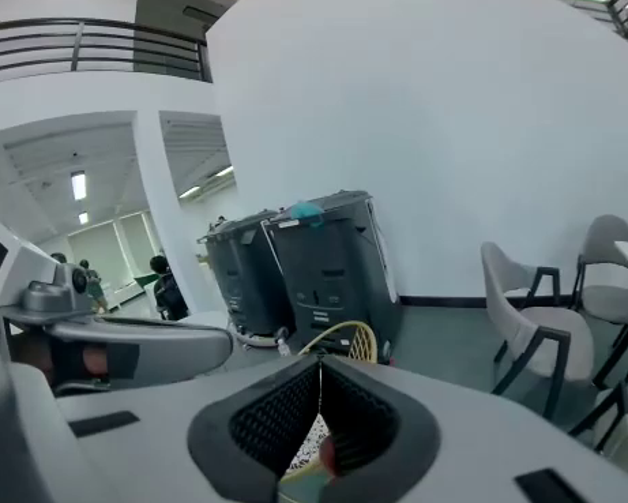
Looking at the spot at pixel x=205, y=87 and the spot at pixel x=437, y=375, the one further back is the spot at pixel x=205, y=87.
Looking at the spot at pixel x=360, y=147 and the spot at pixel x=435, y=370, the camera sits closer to the spot at pixel x=435, y=370.
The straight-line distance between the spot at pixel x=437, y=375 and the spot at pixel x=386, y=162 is 144 cm.
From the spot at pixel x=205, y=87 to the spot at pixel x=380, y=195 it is 232 cm.
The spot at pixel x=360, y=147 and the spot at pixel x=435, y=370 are 159 cm apart.
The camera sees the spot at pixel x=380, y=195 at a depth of 147 cm.
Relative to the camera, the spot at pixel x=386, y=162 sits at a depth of 138 cm.
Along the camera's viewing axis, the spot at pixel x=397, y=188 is 140 cm out.
